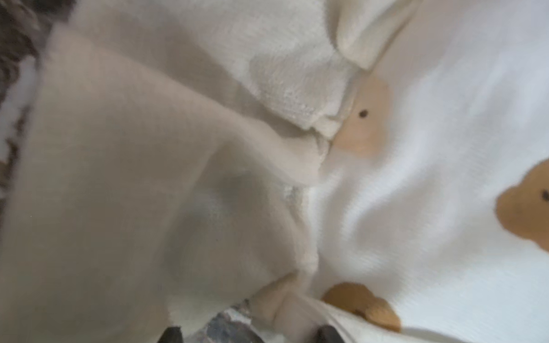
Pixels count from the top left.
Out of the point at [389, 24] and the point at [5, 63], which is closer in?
point at [5, 63]
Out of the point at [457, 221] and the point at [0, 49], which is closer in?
point at [0, 49]
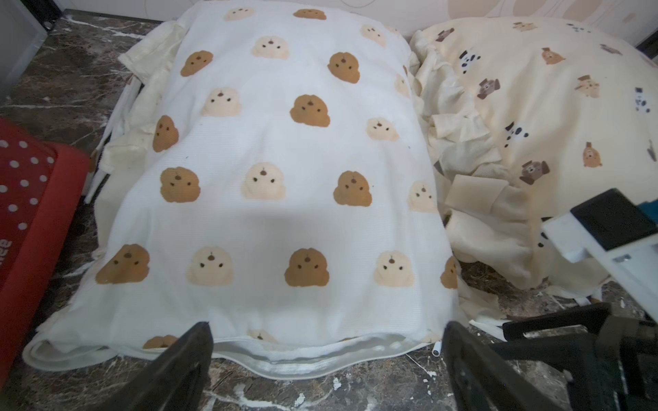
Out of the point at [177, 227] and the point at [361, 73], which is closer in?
point at [177, 227]
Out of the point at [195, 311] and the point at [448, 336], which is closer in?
point at [448, 336]
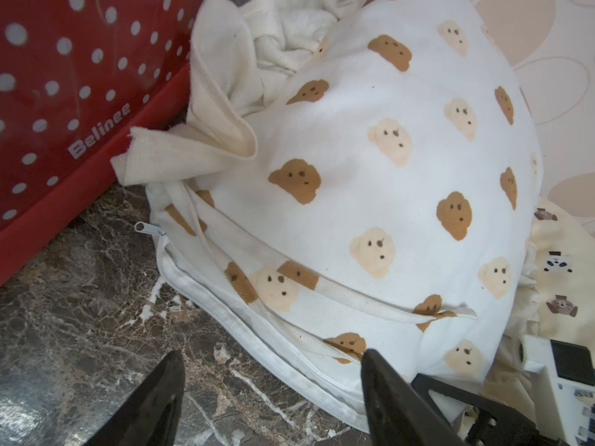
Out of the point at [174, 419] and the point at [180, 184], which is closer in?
point at [174, 419]
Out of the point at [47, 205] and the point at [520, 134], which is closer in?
point at [47, 205]
